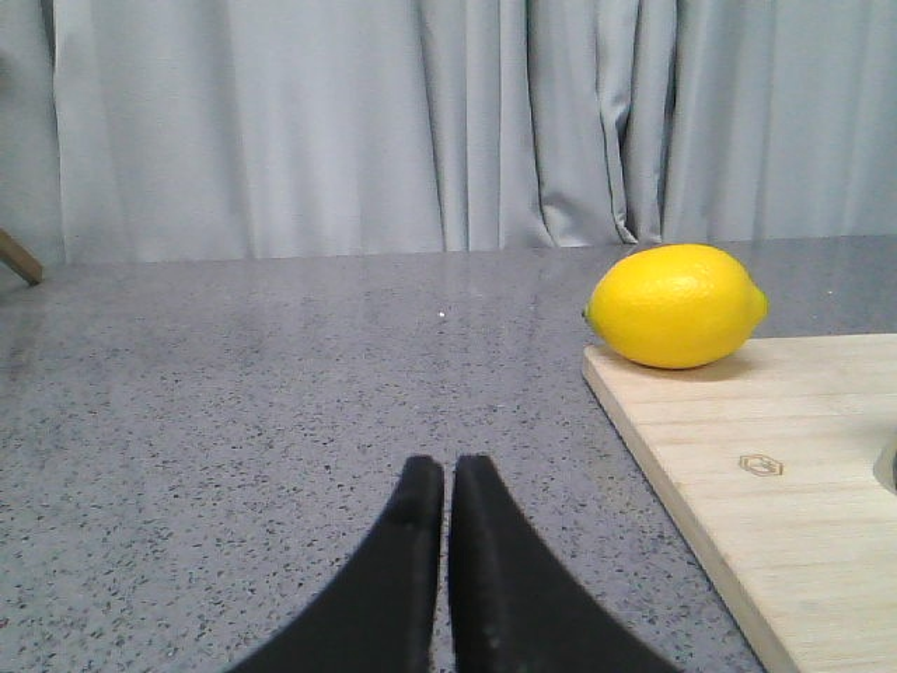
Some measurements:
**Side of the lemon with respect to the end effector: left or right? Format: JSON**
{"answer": "right"}

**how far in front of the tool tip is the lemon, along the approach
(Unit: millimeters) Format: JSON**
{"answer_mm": 225}

